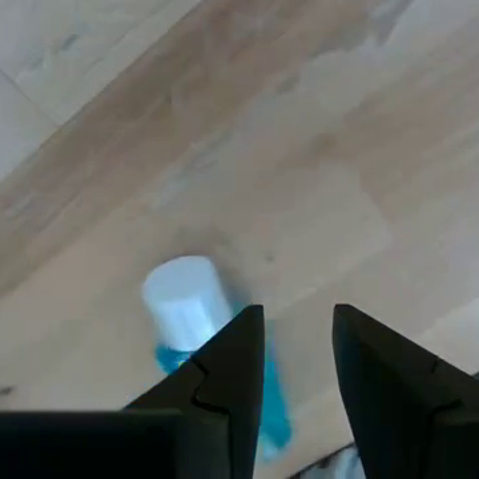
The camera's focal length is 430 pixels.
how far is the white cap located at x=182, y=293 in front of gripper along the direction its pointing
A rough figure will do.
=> Roughly 3 cm.
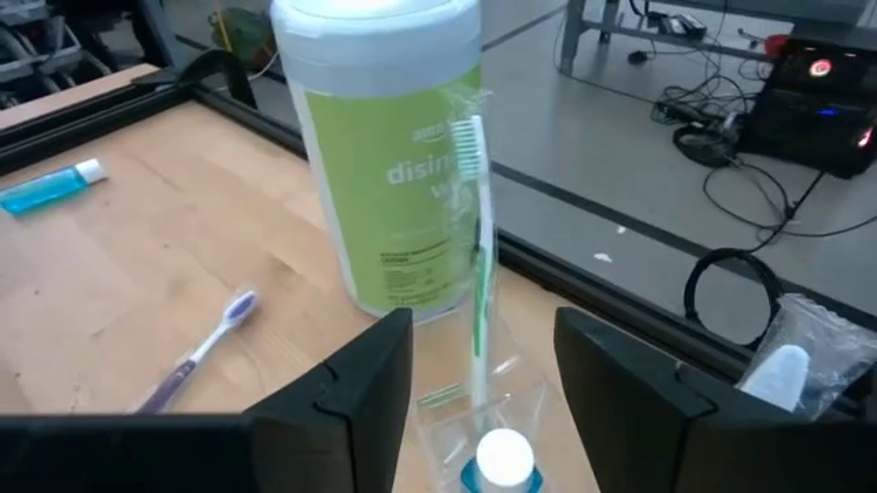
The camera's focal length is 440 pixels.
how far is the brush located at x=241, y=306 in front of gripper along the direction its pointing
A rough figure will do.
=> Roughly 20 cm.
